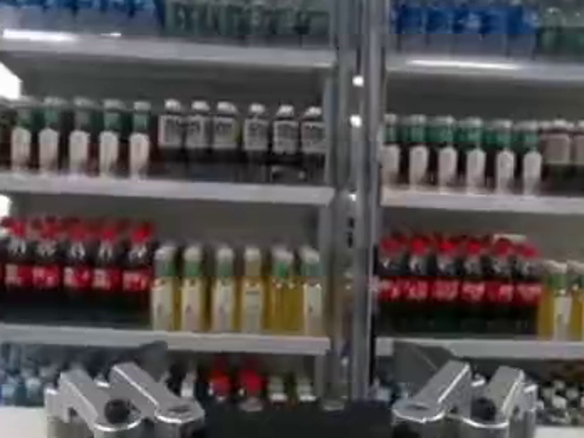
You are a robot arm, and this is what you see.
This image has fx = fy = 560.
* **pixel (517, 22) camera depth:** 5 feet
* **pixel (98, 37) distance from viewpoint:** 4 feet
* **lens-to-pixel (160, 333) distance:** 4 feet
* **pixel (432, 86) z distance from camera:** 5 feet
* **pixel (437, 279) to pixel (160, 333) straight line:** 2 feet
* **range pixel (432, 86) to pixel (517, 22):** 1 foot
